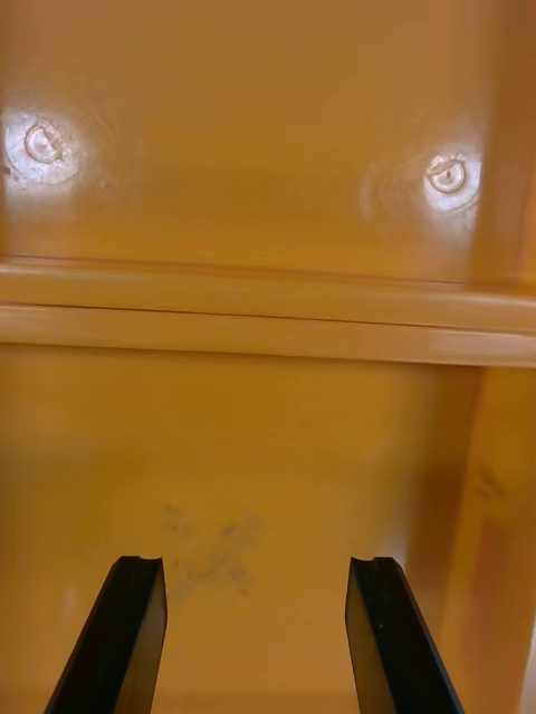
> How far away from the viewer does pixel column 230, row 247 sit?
23.1 cm
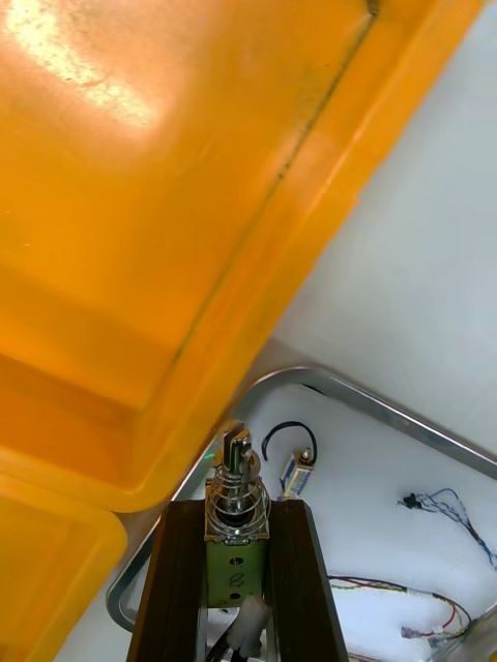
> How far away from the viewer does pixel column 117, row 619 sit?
30.6 cm
